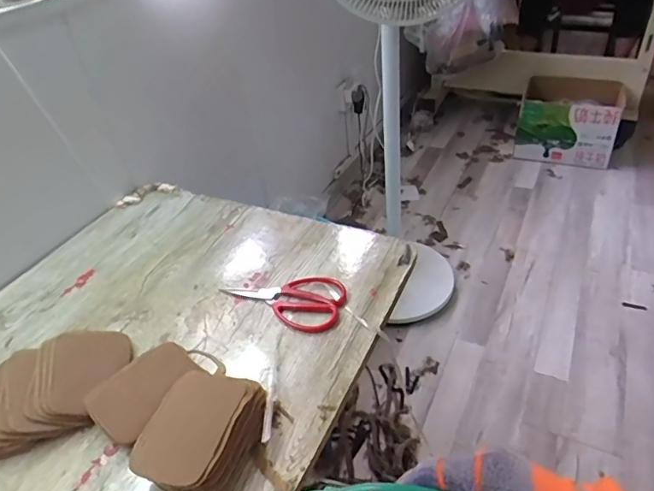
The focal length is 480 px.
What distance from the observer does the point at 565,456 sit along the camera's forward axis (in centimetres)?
104.8

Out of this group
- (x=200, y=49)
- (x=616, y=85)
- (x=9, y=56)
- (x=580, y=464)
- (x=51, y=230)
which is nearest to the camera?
(x=9, y=56)

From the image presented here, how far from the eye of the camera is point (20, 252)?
2.734 ft

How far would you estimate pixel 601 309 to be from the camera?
135.0 cm

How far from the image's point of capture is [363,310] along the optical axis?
0.690 metres

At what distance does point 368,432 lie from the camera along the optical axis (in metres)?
1.141

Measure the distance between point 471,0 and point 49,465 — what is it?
6.378 feet

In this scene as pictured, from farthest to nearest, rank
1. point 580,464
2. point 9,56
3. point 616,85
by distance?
point 616,85 → point 580,464 → point 9,56

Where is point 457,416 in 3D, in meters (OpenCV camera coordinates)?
(0.314, 0.409, 1.159)

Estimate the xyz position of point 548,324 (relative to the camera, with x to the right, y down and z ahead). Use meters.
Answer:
(0.619, 0.221, 1.336)

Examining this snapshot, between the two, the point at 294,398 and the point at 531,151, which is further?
the point at 531,151

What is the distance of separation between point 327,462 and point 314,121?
1.277m

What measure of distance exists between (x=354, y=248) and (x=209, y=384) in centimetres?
34.4

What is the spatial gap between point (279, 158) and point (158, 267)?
4.095ft

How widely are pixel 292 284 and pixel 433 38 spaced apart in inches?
61.58

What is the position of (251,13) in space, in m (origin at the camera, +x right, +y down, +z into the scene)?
(-0.245, -0.757, 1.564)

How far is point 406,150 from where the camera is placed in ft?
7.115

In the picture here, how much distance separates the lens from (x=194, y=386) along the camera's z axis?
55.5 cm

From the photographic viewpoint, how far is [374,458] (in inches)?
42.34

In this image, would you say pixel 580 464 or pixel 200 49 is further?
pixel 200 49

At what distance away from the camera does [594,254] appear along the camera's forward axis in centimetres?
155.3

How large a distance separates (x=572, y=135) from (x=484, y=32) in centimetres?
54.9

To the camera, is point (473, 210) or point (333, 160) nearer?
point (473, 210)
